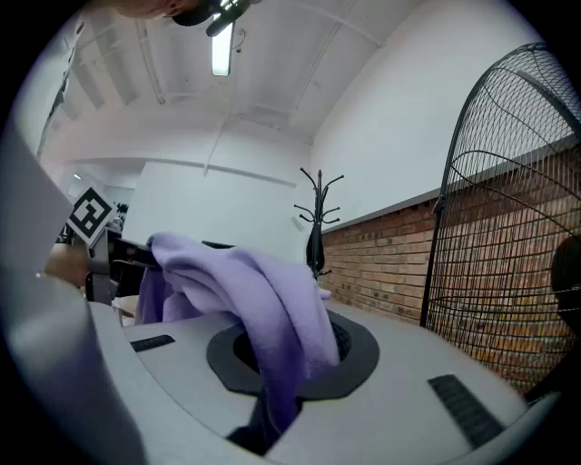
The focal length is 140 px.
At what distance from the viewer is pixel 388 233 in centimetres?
78.3

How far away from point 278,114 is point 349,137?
1.388 m

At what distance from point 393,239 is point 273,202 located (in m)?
1.402

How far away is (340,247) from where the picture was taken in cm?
125.0

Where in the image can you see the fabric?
[264, 309]

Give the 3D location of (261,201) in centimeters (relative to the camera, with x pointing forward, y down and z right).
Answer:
(169.6, -38.4, -41.6)

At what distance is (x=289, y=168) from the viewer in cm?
186.3

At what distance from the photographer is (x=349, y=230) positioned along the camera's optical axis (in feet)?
3.845

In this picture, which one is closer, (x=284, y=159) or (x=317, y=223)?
(x=317, y=223)

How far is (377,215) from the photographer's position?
81.6 centimetres

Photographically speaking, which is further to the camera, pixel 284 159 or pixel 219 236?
pixel 284 159

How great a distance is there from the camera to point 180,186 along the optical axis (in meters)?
1.368

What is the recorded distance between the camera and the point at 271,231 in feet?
5.485

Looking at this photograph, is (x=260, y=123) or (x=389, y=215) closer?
(x=389, y=215)

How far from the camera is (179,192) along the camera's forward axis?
1.357 metres

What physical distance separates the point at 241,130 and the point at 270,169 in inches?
31.92

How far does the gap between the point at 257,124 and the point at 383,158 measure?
2.003 meters

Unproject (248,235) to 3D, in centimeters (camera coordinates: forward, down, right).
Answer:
(156.7, 5.3, -54.6)
